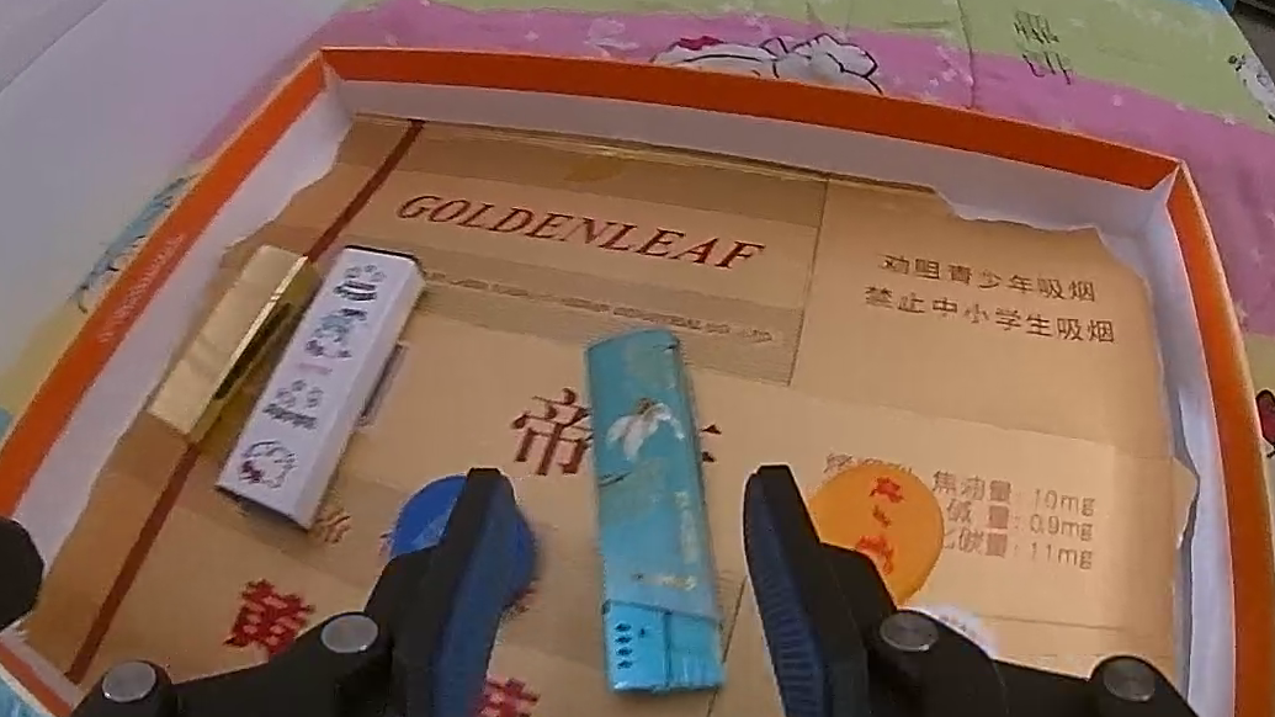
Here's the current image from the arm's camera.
the teal lighter near column 653, row 518 is the destination; in depth from the camera, the cartoon-print cloth near column 890, row 10 goes closer
Horizontally in the image, the cartoon-print cloth near column 890, row 10 is, relative to the shallow orange-rimmed tray near column 1212, row 295, to the left.
In this photo, the way the teal lighter near column 653, row 518 must go, left or right, to reach the shallow orange-rimmed tray near column 1212, row 295 is right.
The teal lighter near column 653, row 518 sits, compared with the orange cap near column 872, row 527, to the left in the photo.
Toward the orange cap near column 872, row 527, the shallow orange-rimmed tray near column 1212, row 295 must move in the image in this vertical direction: down.
In image terms, the vertical direction the cartoon-print cloth near column 890, row 10 must move to reach the orange cap near column 872, row 527 is down.
Distance to the camera of the orange cap near column 872, row 527, compared with the cartoon-print cloth near column 890, row 10: closer.
